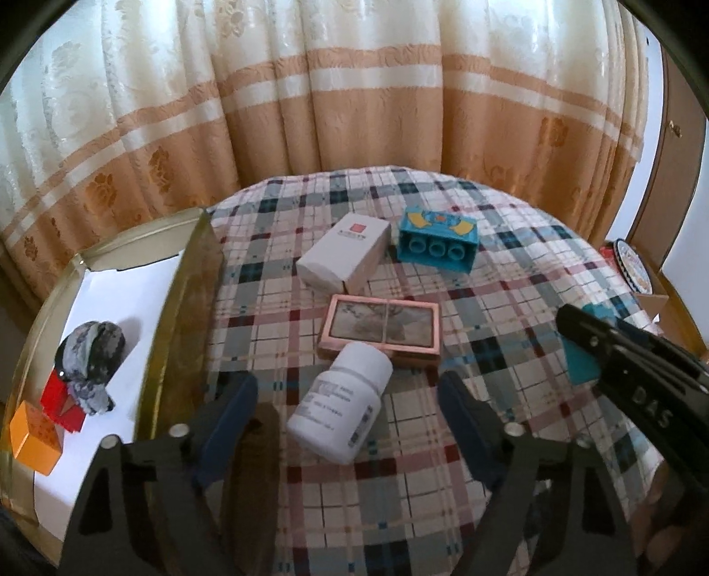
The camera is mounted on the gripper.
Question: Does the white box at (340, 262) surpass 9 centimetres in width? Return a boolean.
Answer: false

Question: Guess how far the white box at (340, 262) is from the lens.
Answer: about 18.6 centimetres

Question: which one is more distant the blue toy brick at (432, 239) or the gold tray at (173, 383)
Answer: the blue toy brick

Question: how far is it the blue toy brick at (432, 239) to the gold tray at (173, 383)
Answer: about 20.1 centimetres

